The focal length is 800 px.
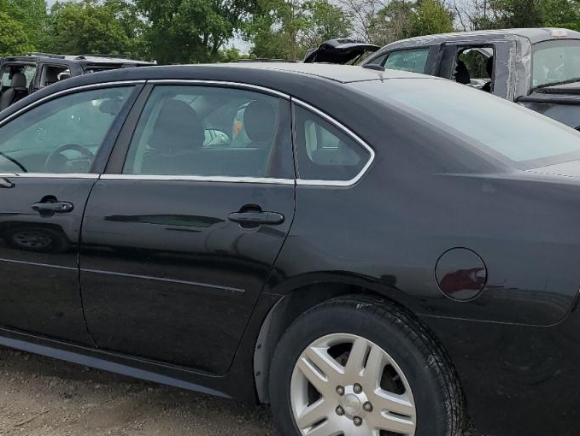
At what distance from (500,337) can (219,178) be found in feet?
3.95

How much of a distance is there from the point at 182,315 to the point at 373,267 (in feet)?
2.81

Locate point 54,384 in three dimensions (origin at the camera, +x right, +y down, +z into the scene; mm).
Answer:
(-1146, 802, 3954)

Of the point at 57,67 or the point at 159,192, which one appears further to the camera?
the point at 57,67

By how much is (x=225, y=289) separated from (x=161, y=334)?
1.38ft

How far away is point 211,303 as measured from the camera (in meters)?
3.02

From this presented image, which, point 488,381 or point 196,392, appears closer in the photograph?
point 488,381

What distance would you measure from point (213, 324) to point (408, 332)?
79 centimetres

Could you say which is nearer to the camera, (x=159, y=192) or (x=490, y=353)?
(x=490, y=353)

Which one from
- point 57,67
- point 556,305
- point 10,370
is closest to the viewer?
point 556,305

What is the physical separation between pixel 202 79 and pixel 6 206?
1.09 metres

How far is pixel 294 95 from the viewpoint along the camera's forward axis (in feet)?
10.0

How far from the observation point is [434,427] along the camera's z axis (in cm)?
262

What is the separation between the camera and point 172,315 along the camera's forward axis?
315 cm

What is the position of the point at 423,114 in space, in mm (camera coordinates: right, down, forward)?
(495, -387, 2960)

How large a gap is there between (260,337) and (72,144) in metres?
1.34

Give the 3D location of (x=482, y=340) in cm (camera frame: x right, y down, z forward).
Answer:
(60, 38, 253)

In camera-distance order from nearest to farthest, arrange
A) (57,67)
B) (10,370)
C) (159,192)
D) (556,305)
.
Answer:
1. (556,305)
2. (159,192)
3. (10,370)
4. (57,67)

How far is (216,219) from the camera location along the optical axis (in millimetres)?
2991

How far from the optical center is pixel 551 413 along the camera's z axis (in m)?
2.54

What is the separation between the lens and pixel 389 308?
270 centimetres

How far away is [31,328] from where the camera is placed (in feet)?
12.0

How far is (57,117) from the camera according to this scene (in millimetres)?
3754
